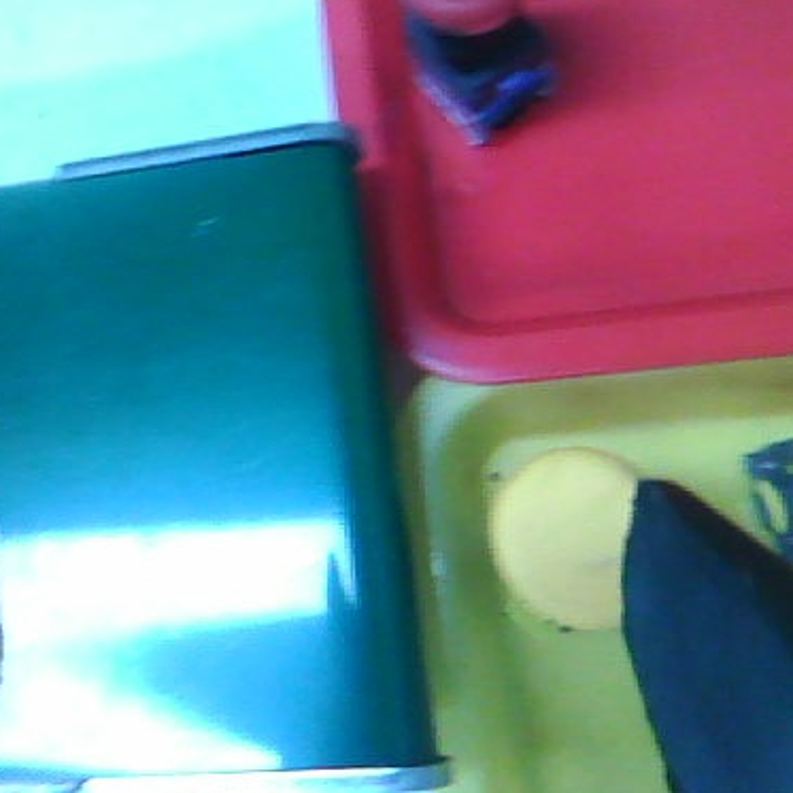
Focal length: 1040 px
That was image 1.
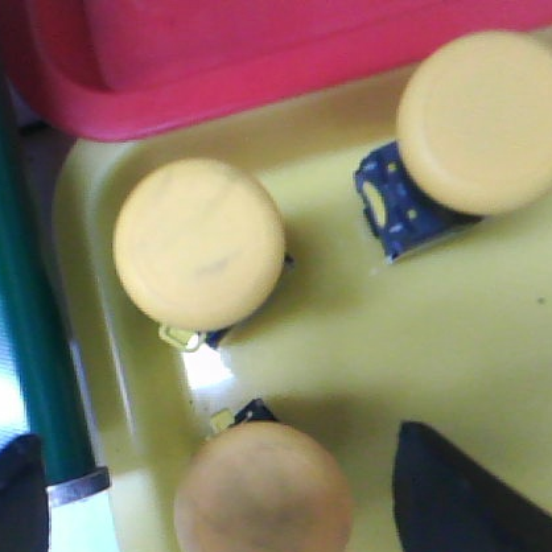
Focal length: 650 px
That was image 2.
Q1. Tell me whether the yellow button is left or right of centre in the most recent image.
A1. right

